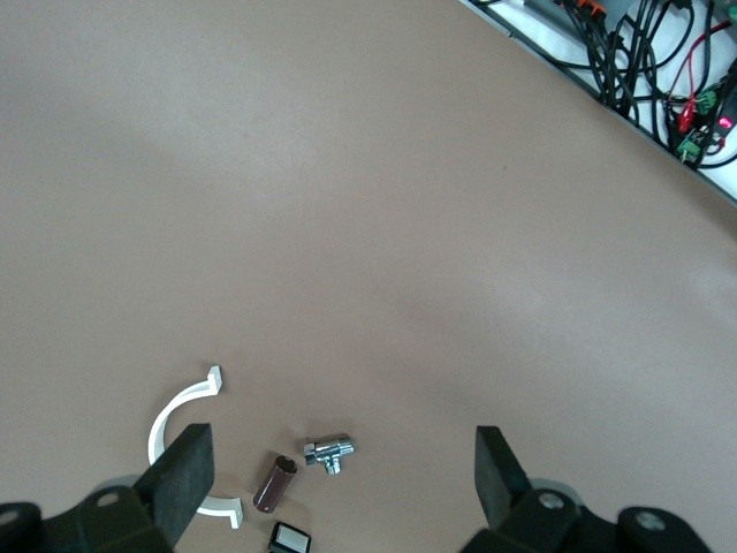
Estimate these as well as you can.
estimated depth of pixel (183, 235): 20 inches.
pixel (674, 419) distance from viewpoint: 22 inches.
distance pixel (103, 425) to pixel (183, 235): 10 inches.
spatial distance pixel (625, 289) to pixel (29, 395): 28 inches.
depth reading for pixel (625, 289): 21 inches.
depth to pixel (503, 385): 21 inches.
